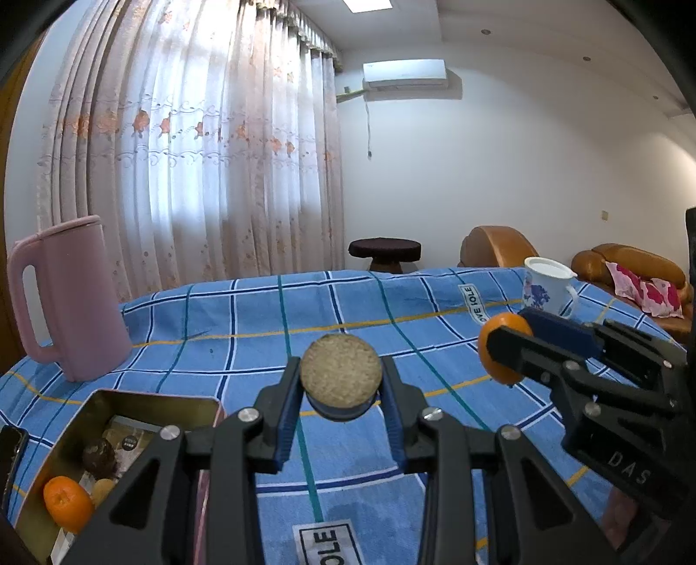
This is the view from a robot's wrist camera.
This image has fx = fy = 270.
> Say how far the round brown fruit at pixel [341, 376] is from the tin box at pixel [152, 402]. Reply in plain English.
The round brown fruit at pixel [341, 376] and the tin box at pixel [152, 402] sit about 185 millimeters from each other.
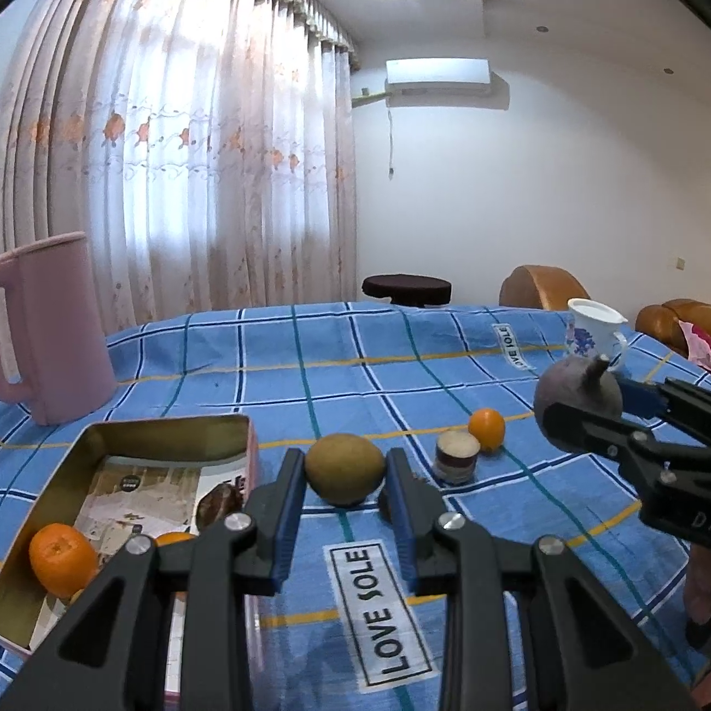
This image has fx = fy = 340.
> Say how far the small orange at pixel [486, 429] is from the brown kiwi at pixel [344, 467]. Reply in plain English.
The small orange at pixel [486, 429] and the brown kiwi at pixel [344, 467] sit about 198 millimeters from each other.
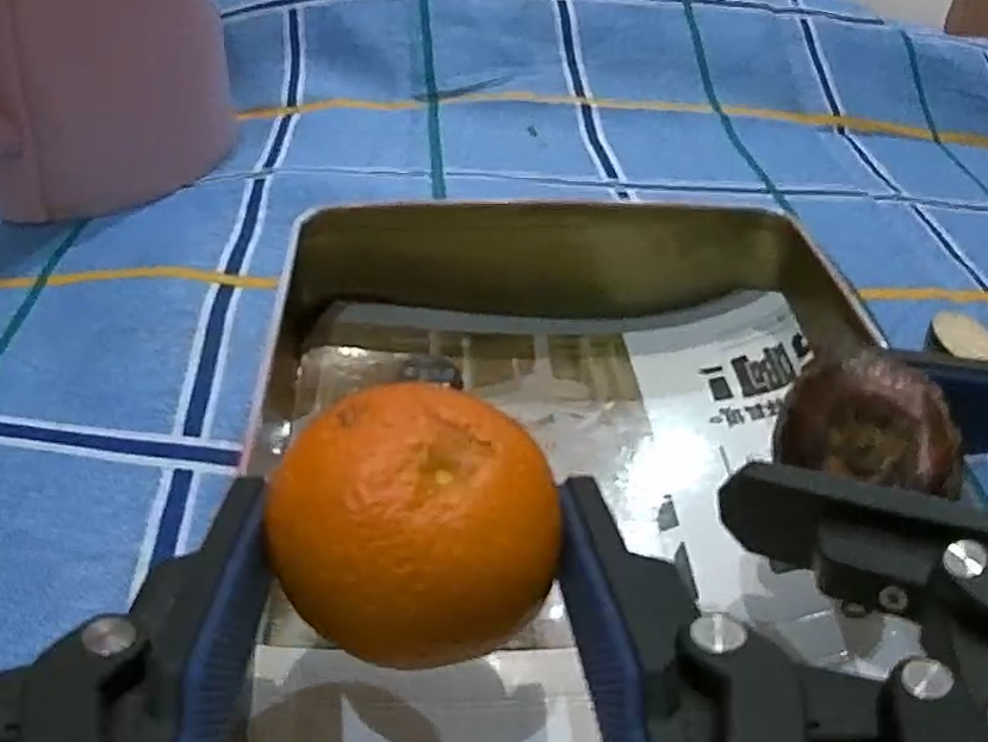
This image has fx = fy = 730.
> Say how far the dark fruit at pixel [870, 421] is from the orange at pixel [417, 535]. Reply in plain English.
The dark fruit at pixel [870, 421] and the orange at pixel [417, 535] sit about 84 millimeters from each other.
